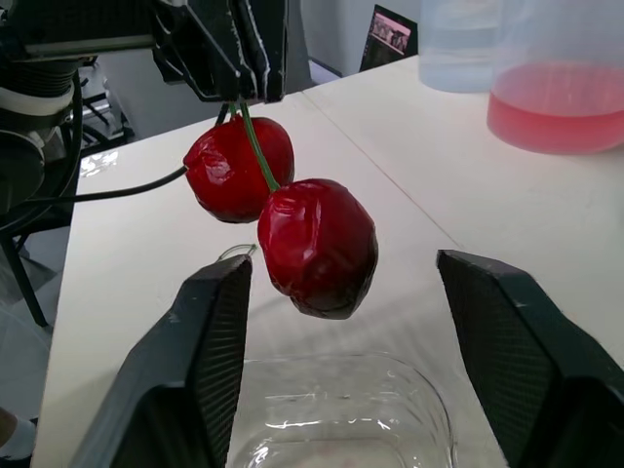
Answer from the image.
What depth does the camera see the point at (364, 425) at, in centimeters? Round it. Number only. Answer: 26
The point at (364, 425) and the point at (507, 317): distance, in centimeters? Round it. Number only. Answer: 23
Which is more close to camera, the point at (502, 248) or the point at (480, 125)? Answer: point at (502, 248)
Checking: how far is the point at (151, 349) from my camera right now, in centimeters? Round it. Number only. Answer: 6
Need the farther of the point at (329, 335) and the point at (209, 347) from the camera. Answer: point at (329, 335)
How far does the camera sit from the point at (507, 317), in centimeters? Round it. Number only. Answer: 7
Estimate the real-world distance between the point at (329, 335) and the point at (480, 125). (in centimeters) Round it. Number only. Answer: 40
